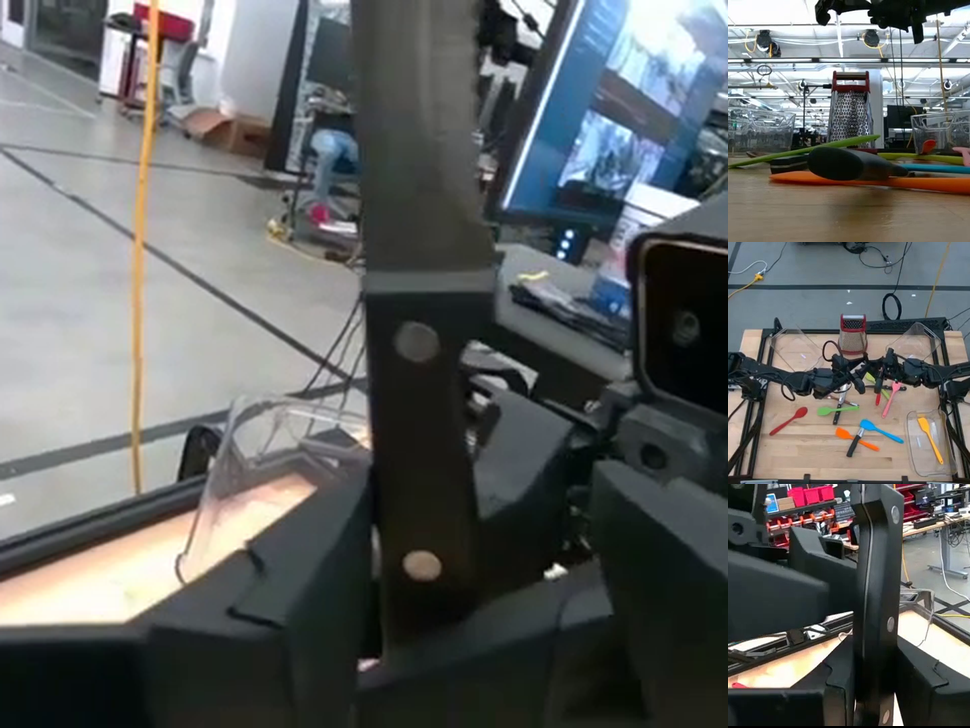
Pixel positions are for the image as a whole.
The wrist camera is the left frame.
How much should the end effector move right or left, up or down, and forward or back to get to the black-handled knife at <425, 407> in cm? Reply in plain English.
0.9 cm to the left, 1.8 cm up and 0.9 cm back in the hand's frame.
